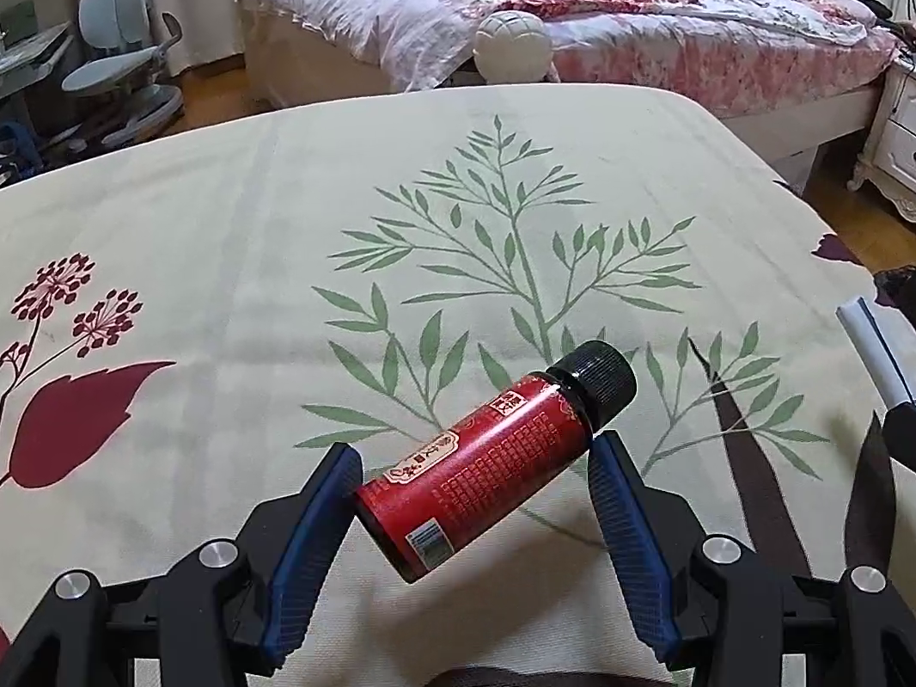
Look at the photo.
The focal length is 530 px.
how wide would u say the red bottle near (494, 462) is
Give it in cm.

Approximately 2.2 cm.

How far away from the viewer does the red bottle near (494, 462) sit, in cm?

10.6 cm.

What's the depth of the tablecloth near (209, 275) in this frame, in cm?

Roughly 22.1 cm from the viewpoint.

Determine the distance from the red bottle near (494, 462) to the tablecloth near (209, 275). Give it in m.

Straight line: 0.176 m.

